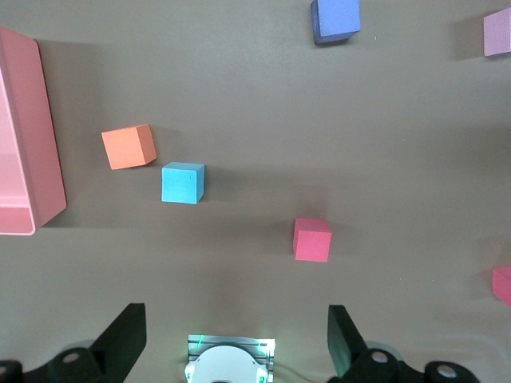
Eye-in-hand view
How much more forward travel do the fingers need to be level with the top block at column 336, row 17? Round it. 31 centimeters
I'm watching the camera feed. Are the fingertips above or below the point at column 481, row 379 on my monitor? above
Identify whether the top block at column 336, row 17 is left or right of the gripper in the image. right
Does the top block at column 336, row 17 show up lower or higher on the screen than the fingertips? higher
